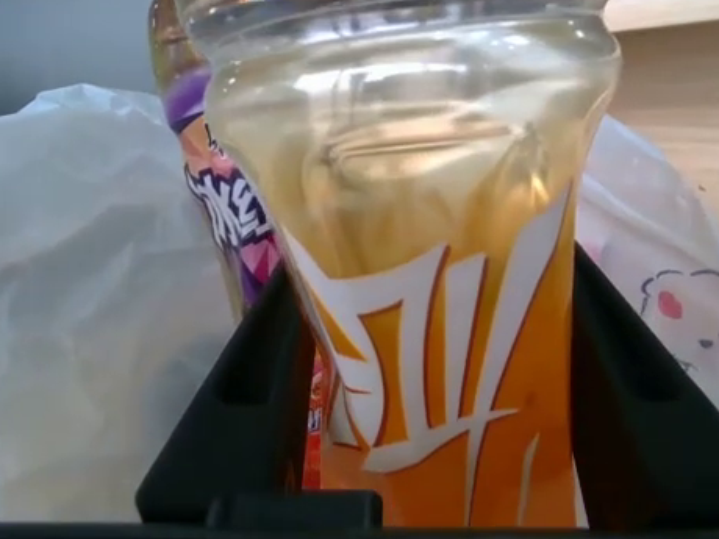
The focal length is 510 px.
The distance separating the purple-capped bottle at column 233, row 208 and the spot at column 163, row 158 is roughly 6 cm.
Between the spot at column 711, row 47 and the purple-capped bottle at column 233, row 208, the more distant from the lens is the spot at column 711, row 47.
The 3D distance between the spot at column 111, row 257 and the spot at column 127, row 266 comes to 1 cm.
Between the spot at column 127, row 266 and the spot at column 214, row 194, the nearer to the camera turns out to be the spot at column 214, row 194.
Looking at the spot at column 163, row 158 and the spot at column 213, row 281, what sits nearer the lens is the spot at column 163, row 158.
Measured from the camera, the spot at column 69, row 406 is 21 cm away.
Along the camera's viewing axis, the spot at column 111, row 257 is 21 cm out.
